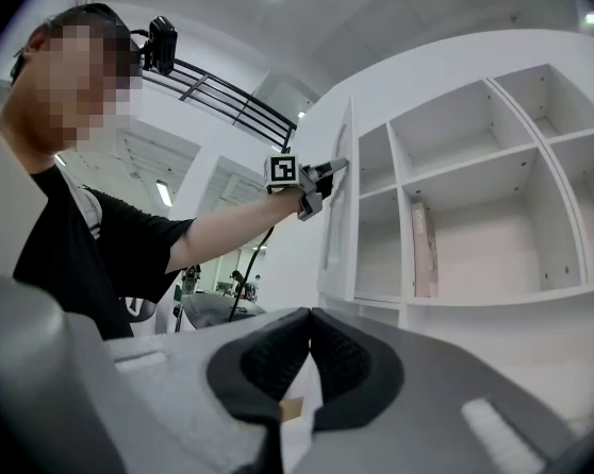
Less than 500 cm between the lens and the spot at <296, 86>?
Yes
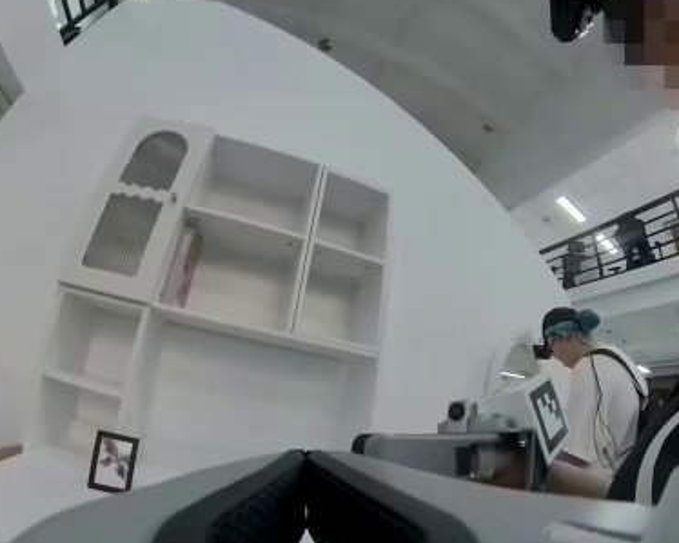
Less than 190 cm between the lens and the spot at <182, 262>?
Yes
